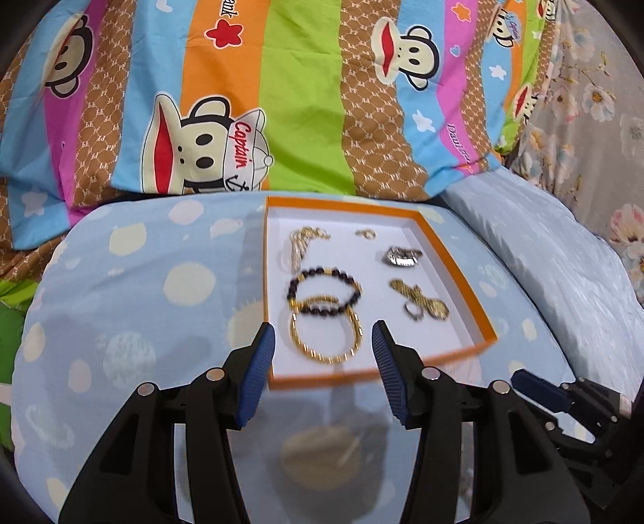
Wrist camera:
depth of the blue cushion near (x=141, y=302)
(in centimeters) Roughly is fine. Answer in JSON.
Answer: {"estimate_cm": 17}
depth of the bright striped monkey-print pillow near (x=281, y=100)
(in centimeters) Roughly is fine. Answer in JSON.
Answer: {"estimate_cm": 34}
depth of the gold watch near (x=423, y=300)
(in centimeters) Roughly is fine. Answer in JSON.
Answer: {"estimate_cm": 24}
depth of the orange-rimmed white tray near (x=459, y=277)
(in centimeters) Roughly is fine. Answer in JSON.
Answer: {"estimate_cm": 25}
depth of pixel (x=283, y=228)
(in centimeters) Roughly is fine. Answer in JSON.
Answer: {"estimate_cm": 28}
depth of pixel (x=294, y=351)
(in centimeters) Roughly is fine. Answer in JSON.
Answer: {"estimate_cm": 18}
